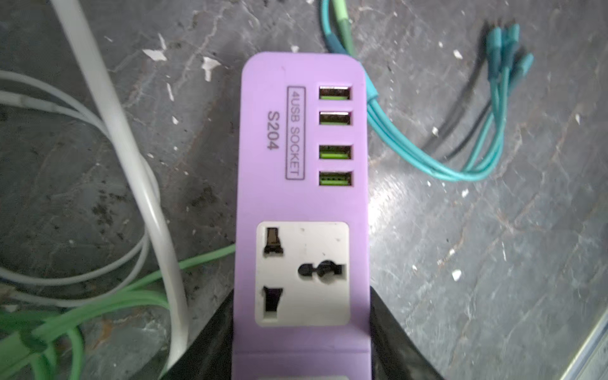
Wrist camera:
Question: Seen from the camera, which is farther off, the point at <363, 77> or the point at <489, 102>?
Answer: point at <489, 102>

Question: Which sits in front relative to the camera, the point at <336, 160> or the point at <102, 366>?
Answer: point at <336, 160>

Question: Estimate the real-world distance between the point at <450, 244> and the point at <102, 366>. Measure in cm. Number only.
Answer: 21.5

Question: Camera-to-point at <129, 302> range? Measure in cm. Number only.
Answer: 10.4

